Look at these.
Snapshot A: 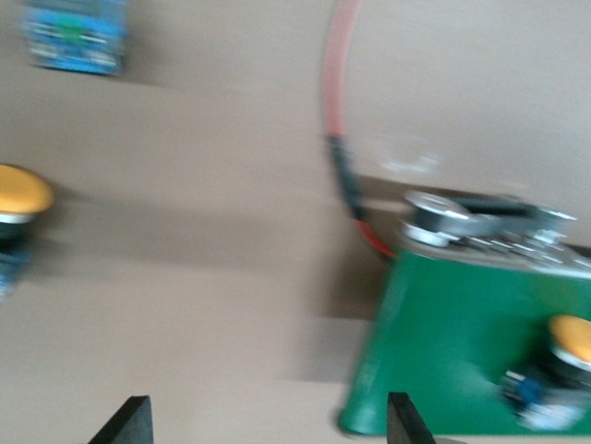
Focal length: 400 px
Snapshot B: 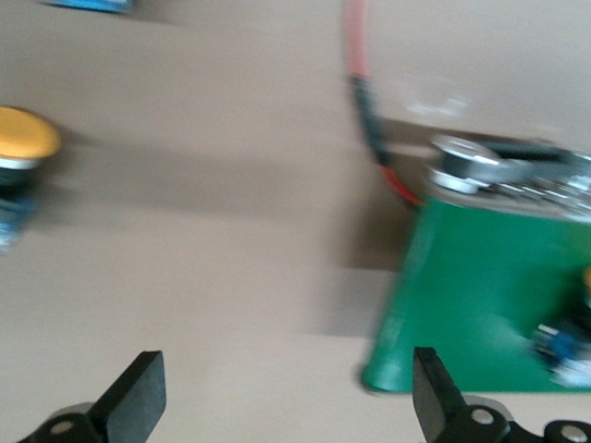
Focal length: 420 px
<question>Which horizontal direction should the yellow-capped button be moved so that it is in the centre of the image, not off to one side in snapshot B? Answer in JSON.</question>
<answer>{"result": "right"}</answer>
